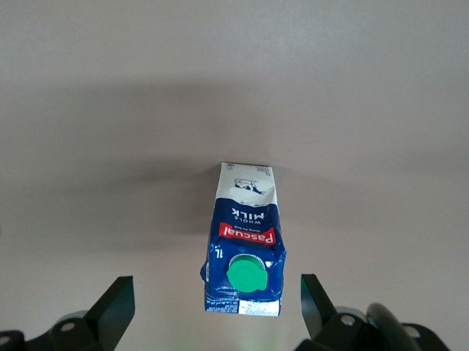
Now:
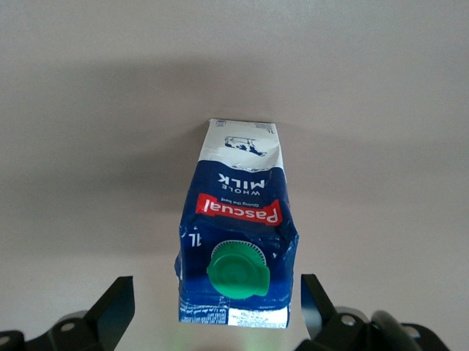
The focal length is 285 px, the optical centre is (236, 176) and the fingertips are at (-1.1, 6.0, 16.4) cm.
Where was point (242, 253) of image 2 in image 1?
[249, 262]
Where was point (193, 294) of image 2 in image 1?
[216, 290]
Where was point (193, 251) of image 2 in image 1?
[217, 261]
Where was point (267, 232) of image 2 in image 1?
[266, 249]
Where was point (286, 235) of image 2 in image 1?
[278, 251]
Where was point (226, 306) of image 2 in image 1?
[238, 299]
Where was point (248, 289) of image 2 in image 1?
[253, 286]
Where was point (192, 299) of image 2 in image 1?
[215, 294]
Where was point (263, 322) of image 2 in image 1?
[262, 311]
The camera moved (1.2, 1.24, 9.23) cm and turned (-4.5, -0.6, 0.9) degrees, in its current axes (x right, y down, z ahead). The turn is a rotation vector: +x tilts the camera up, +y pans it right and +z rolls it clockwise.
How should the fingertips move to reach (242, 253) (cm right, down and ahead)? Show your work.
In image 1: (249, 262)
Lens distortion: small
With the camera's turn undone = (249, 262) rotated by (4.5, 0.6, -0.9) degrees = (253, 238)
Parallax in y = 238 - 253 = -15 px
Pixels from centre = 238 - 176 = 62 px
Depth = (focal length * move down - pixels from centre * move ahead) / parallax = (285 * 1.24 - 62 * 9.23) / (-15) = (353.4 - 572.26) / (-15) = -218.86 / (-15) = 14.6 cm
Right of the camera = (x - centre x) * depth / focal length = (242 - 236) * 14.6 / 285 = 0.3 cm
Down from the camera = (y - centre y) * depth / focal length = (253 - 176) * 14.6 / 285 = 3.9 cm
From the fingertips = (right, down, depth) - fingertips = (0.3, 3.9, 14.6) - (-1.1, 6.0, 16.4) = (1.4, -2.1, -1.8) cm
Would closing now pinch that exact spot? no
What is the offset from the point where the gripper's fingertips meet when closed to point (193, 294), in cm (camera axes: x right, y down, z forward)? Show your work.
In image 1: (216, 290)
Lens distortion: small
With the camera's turn undone = (216, 290) rotated by (4.5, 0.6, -0.9) degrees = (221, 265)
Parallax in y = 265 - 294 = -29 px
Pixels from centre = 265 - 176 = 89 px
Depth = (focal length * move down - pixels from centre * move ahead) / parallax = (285 * 1.24 - 89 * 9.23) / (-29) = (353.4 - 821.47) / (-29) = -468.07 / (-29) = 16.1 cm
Right of the camera = (x - centre x) * depth / focal length = (193 - 236) * 16.1 / 285 = -2.4 cm
Down from the camera = (y - centre y) * depth / focal length = (294 - 176) * 16.1 / 285 = 6.7 cm
From the fingertips = (right, down, depth) - fingertips = (-2.4, 6.7, 16.1) - (-1.1, 6.0, 16.4) = (-1.3, 0.7, -0.3) cm
Would closing now pinch that exact spot? yes
